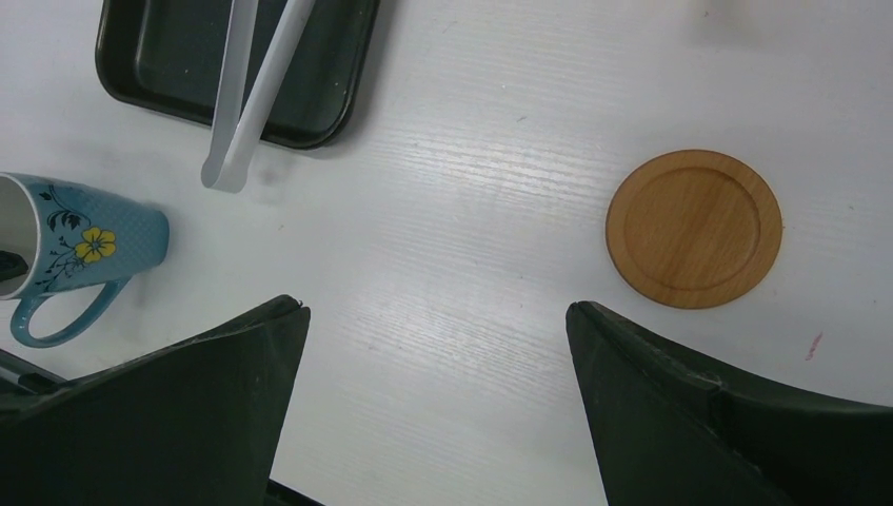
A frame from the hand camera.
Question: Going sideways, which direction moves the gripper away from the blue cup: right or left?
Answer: right

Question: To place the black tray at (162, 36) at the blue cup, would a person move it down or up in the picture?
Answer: down

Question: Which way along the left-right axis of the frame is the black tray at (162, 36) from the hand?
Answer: left

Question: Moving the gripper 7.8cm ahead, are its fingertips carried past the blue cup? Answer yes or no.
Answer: No.

